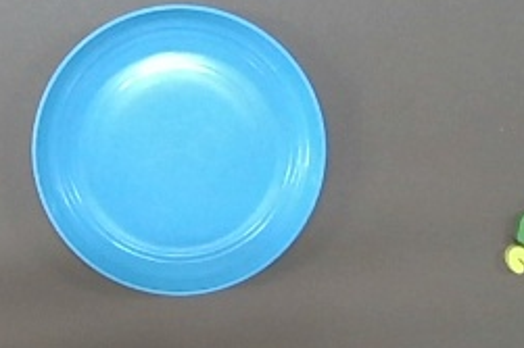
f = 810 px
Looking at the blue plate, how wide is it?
19.6 cm.
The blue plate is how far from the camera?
56.4 cm.
